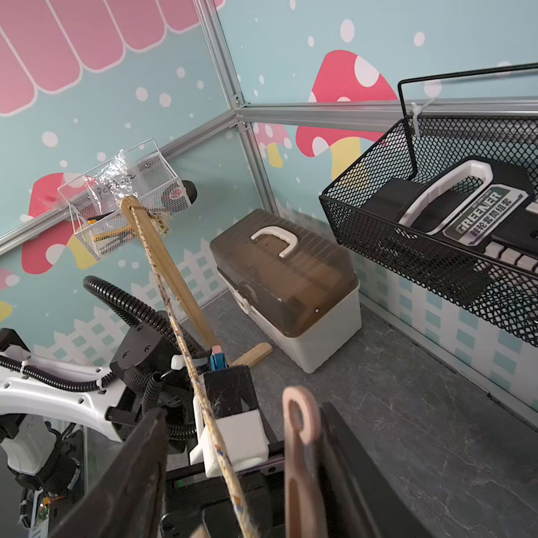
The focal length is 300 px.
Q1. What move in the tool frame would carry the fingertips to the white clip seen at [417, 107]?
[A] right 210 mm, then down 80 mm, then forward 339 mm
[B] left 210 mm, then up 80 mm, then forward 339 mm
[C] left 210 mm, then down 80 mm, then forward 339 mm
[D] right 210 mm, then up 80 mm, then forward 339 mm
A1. [D]

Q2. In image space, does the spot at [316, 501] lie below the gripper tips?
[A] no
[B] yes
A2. [B]

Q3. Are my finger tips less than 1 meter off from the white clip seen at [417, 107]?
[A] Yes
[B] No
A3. [A]

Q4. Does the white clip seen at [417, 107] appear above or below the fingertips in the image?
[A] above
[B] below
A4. [A]

